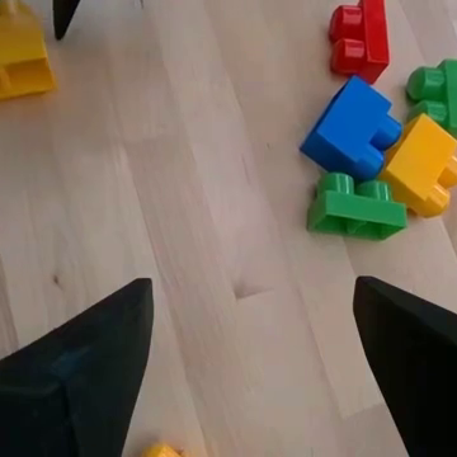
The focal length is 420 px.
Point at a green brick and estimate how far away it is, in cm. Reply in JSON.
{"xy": [357, 211], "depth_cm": 28.7}
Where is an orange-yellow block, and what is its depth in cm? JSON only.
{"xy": [424, 170], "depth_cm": 30.9}
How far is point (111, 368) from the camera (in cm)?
7.5
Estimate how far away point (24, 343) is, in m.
0.253
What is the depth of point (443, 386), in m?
0.075
